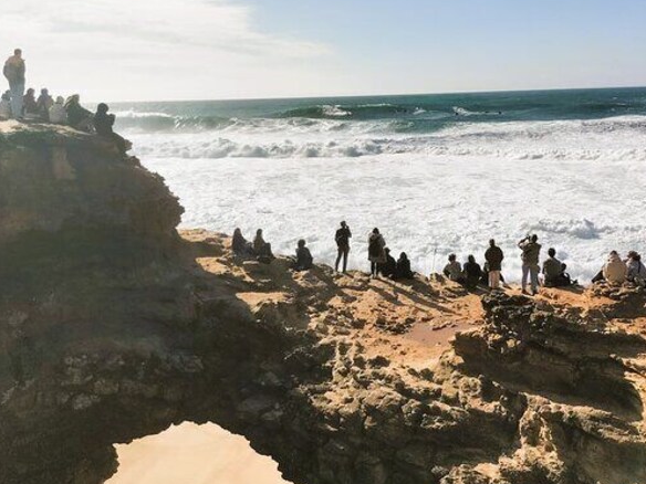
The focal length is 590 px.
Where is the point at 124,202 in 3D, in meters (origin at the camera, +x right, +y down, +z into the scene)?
(-3.67, -0.73, 10.75)

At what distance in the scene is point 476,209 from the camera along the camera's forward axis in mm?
23598

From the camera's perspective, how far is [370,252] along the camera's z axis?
14.4 m

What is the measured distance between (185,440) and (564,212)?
17206 mm

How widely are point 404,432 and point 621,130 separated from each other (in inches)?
1922

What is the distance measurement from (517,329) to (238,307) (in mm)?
4532

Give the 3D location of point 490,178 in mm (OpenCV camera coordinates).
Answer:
(8549, -3261, 30153)

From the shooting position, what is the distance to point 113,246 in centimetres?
1060

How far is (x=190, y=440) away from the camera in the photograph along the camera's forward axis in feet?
39.2

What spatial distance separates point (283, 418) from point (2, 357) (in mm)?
4363

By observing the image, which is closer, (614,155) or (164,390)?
(164,390)

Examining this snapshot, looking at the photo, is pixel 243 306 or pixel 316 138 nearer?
pixel 243 306

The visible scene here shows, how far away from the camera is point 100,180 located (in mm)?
10647

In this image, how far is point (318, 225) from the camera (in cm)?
2198

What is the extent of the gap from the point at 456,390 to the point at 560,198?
19857 millimetres

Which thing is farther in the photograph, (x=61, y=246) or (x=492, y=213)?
(x=492, y=213)

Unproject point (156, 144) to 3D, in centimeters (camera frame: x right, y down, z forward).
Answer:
(-1461, -860, 5099)

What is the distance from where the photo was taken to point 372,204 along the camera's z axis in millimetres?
25258

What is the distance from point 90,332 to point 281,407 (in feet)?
11.0

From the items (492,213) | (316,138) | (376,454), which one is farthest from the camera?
(316,138)

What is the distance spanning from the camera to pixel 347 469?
8.54m

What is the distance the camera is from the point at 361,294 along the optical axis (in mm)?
11887

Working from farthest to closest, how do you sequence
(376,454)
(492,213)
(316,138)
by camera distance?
(316,138), (492,213), (376,454)
